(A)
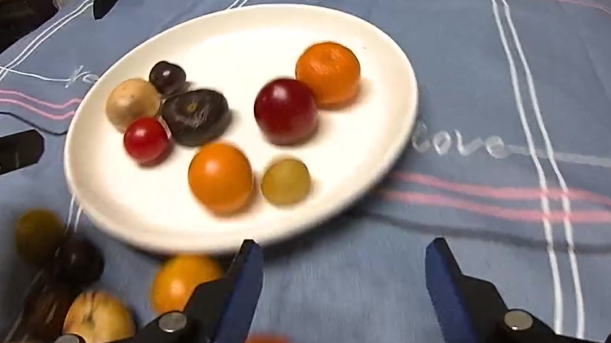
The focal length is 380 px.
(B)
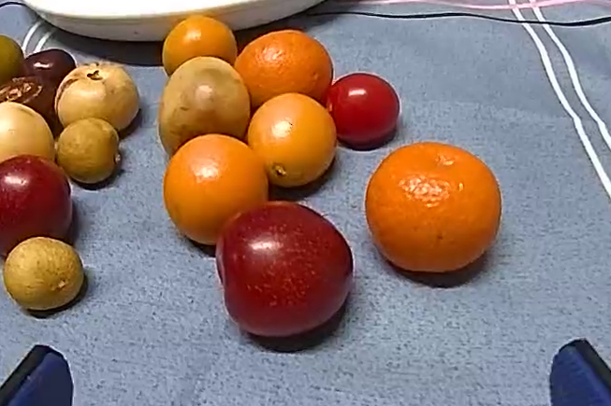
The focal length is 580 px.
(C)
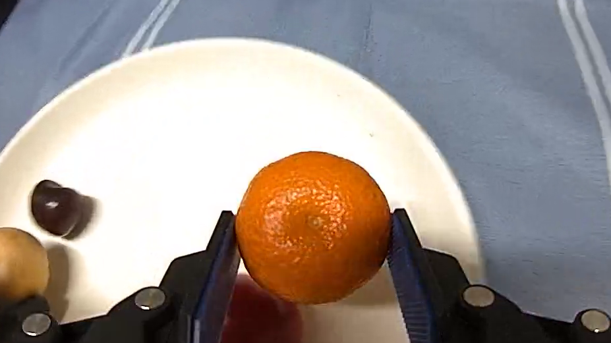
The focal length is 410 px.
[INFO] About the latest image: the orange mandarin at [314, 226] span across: 4.4 centimeters
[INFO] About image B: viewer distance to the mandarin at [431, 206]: 17.3 centimeters
